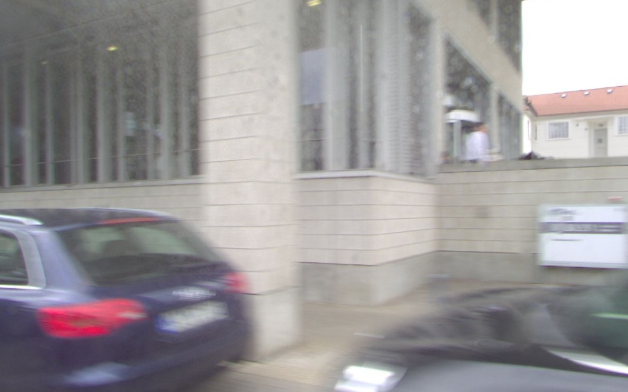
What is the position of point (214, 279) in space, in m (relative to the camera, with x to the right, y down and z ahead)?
(-0.66, 0.54, 3.51)

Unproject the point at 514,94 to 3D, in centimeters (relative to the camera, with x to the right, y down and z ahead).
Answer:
(684, -331, 1734)

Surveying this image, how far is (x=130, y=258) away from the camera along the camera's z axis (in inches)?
159

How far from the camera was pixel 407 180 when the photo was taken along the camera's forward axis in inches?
319

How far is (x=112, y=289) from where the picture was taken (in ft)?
13.7

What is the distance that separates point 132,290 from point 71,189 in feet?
22.1

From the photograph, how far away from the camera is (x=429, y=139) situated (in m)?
9.57

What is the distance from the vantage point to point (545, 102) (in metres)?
69.8

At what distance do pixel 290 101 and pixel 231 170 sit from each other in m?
0.93

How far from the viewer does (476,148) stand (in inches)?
367

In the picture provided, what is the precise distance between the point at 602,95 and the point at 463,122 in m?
64.1

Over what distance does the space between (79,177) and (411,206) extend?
682 cm

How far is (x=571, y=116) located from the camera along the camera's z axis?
6406cm

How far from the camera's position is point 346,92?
7759 millimetres

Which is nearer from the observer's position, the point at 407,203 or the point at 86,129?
the point at 407,203

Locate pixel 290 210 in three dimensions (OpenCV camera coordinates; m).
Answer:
(-0.22, 0.15, 5.20)

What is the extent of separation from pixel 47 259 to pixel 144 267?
3.51ft

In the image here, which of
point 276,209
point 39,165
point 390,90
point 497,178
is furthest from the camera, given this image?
point 39,165

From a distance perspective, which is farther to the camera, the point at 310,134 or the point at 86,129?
the point at 86,129

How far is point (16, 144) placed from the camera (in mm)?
14229

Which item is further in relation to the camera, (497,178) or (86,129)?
(86,129)

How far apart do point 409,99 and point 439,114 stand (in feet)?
3.03

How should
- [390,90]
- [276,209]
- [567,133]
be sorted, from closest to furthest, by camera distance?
[276,209], [390,90], [567,133]
